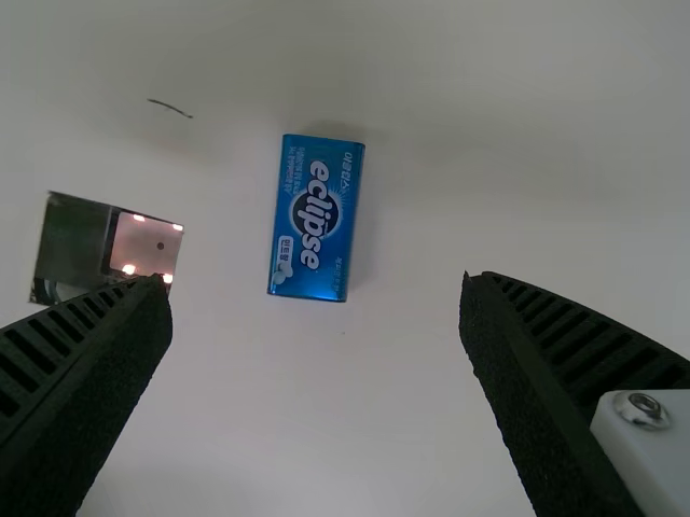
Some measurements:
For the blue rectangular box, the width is 1.4 inches.
